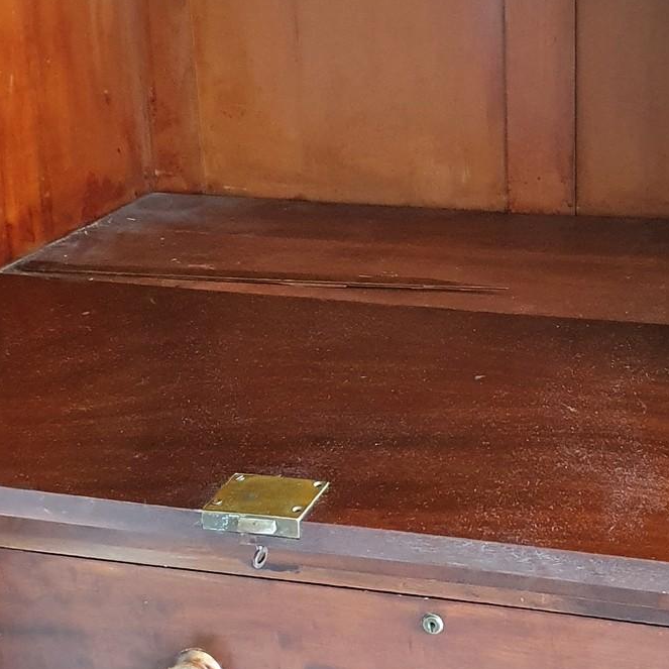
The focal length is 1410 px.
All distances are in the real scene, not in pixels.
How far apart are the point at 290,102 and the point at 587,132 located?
32 cm

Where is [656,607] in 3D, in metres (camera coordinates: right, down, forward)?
(0.21, 0.18, 0.89)

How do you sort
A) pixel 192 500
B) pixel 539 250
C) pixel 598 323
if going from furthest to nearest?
pixel 539 250, pixel 598 323, pixel 192 500

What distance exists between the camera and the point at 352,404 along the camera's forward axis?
95cm

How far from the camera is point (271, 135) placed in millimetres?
1486

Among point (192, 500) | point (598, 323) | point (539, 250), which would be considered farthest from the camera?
point (539, 250)

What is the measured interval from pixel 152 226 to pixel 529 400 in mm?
589

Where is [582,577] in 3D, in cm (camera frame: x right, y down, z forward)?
(13, 13, 74)

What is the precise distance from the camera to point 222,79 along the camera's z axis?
1.49 meters

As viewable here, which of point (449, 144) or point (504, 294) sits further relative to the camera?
point (449, 144)

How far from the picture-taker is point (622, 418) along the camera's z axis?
0.90 meters

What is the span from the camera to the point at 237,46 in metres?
1.47

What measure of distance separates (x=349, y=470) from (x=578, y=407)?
169 mm

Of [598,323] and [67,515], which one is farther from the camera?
[598,323]

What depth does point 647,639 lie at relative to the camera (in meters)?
0.90

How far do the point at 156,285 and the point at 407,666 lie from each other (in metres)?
0.43

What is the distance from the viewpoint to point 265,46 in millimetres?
1456

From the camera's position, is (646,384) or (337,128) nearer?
(646,384)

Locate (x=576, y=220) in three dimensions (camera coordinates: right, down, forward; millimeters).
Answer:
(237, -112, 1362)

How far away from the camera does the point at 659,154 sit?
1337 mm

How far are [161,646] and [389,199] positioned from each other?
0.58 metres

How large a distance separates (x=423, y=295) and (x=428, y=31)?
0.34 meters

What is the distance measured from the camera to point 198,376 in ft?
3.33
